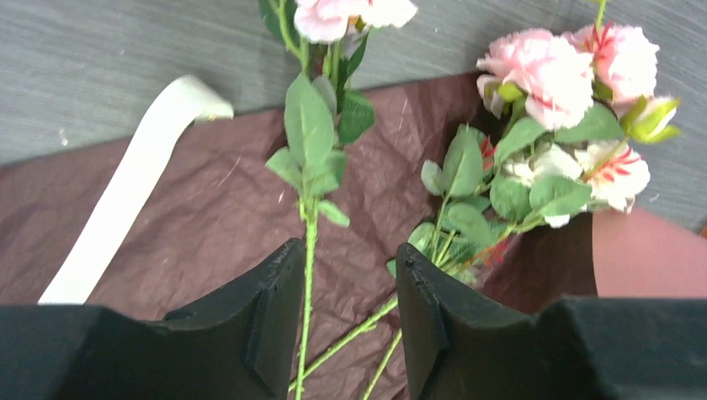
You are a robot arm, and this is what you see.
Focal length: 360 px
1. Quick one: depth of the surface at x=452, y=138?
approximately 28.7 cm
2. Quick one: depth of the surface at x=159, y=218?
approximately 24.8 cm
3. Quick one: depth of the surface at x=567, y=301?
approximately 3.4 cm
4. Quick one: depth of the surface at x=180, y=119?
approximately 20.8 cm
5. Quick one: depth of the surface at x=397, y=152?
approximately 27.7 cm
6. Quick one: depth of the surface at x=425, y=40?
approximately 25.3 cm
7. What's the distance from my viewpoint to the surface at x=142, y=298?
approximately 26.3 cm
